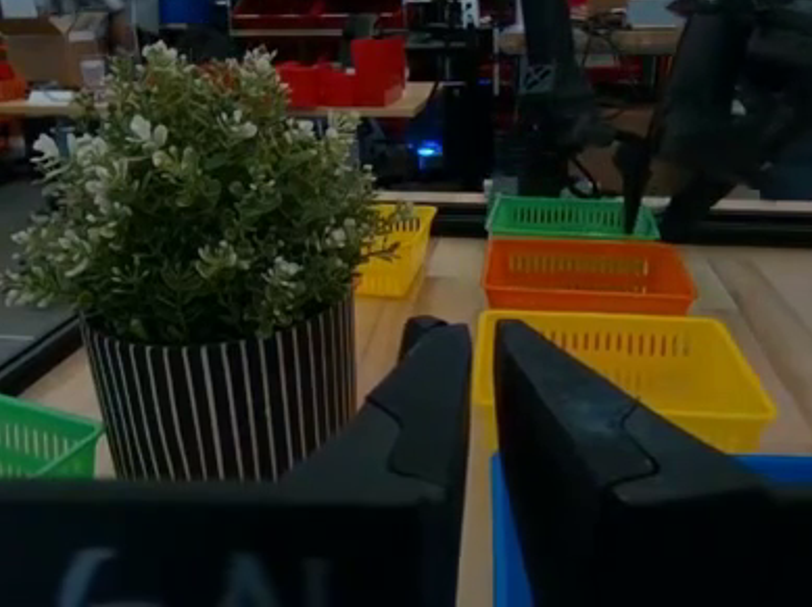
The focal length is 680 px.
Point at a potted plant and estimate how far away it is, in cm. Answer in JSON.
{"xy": [209, 228], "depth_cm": 27.5}
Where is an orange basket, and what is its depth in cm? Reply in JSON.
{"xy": [547, 274], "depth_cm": 58.9}
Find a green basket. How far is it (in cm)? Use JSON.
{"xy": [524, 217], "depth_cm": 70.0}
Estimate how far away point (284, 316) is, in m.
0.285
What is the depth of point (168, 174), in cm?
26.5
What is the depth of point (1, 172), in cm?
360.4
